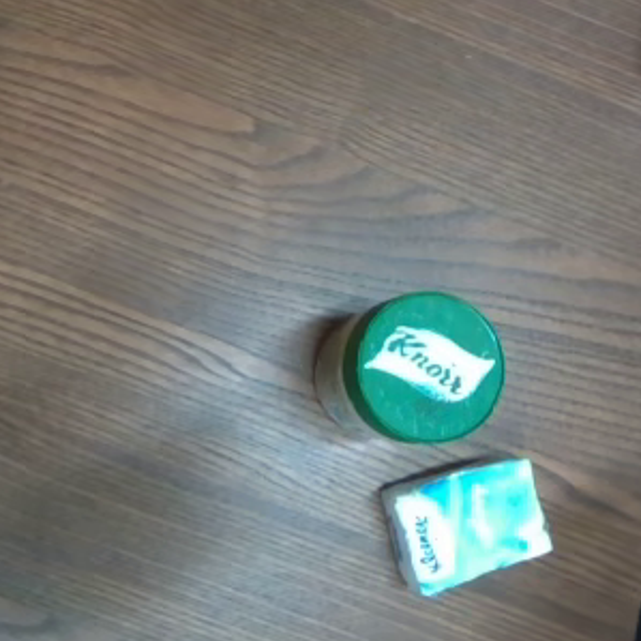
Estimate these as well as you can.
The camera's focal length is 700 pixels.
Hey, how wide's the teal packet at <468, 519>?
About 0.053 meters.
Looking at this photo, what's the depth of the green-lidded jar at <410, 374>?
About 0.294 meters.
Longest side of the teal packet at <468, 519> — how long?
Best guess, 0.076 meters.
What depth does the camera see the teal packet at <468, 519> at?
0.350 meters.
